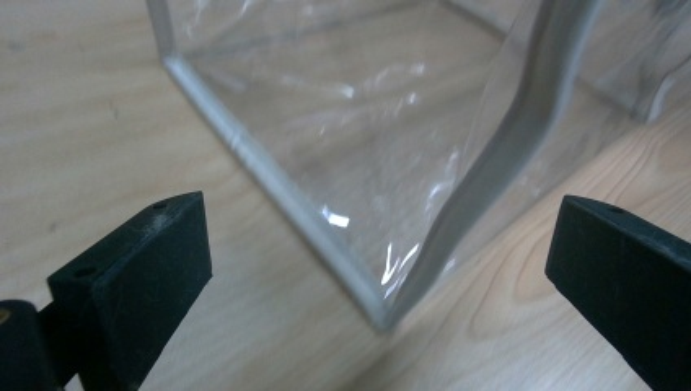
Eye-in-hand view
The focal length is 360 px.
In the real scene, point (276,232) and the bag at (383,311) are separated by 6 cm, point to point.
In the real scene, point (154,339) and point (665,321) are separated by 9 cm, point to point.
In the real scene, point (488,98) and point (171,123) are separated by 19 cm, point to point.
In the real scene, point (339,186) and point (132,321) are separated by 12 cm, point to point.
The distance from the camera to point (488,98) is 23 cm.
